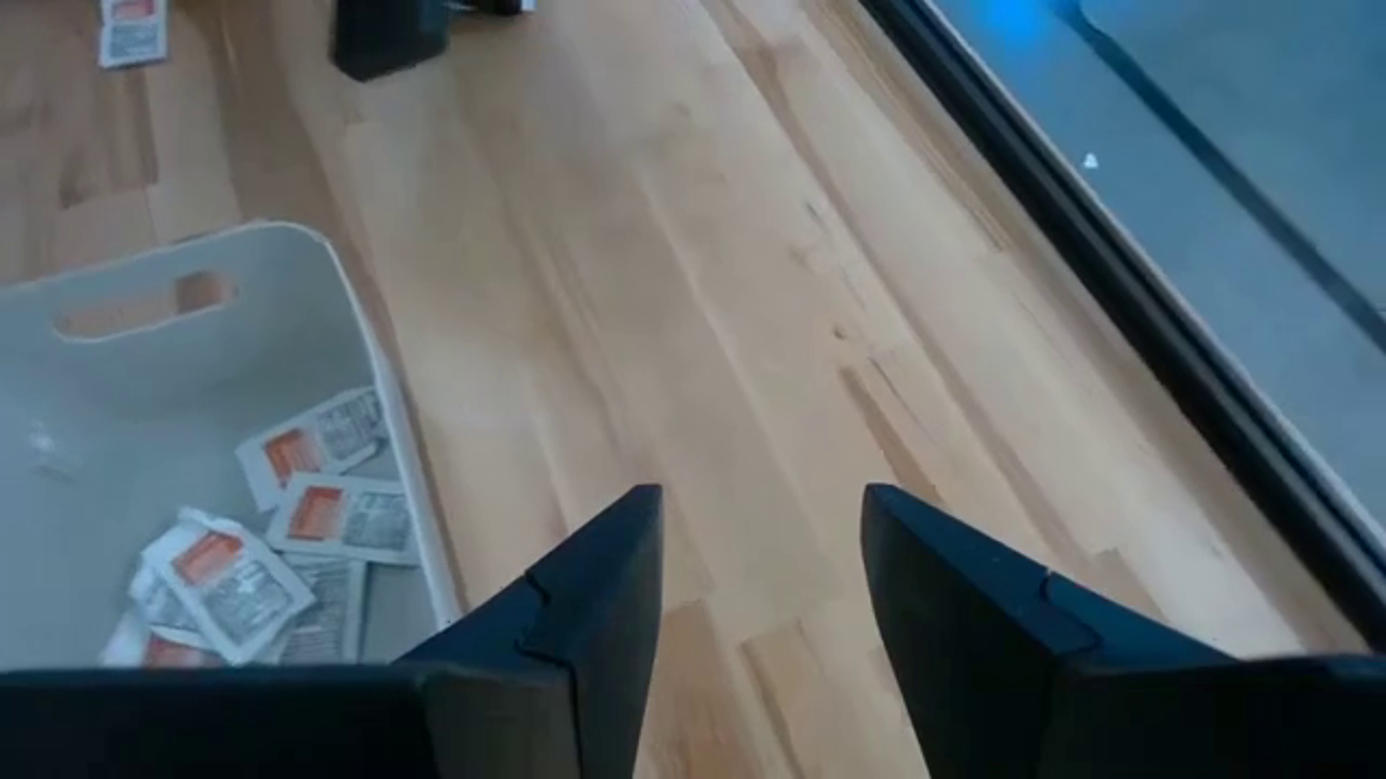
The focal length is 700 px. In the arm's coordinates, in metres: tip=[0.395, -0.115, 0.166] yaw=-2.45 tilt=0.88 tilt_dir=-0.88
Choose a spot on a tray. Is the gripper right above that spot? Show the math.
Tray: at (131, 390)
Going straight down, the gripper lands at: (732, 668)
Offset right in the image ≈ -0.235 m
Offset up in the image ≈ 0.094 m
Image right, in the arm's axes = (cos(yaw), sin(yaw)) = (cos(-2.45), sin(-2.45)) = (-0.770, -0.638)
Image up, in the arm's axes = (-sin(yaw), cos(yaw)) = (0.638, -0.770)
Move = offset right × image right + offset up × image up = -0.235 × (-0.770, -0.638) + 0.094 × (0.638, -0.770) = (0.241, 0.078) m
Target = tip + move = (0.395, -0.115) + (0.241, 0.078) = (0.636, -0.037) m
Distance to move = √(0.241² + 0.078²) = 0.253 m
Lined up (within 0.02 m)? 0.253 ≥ 0.02, so no
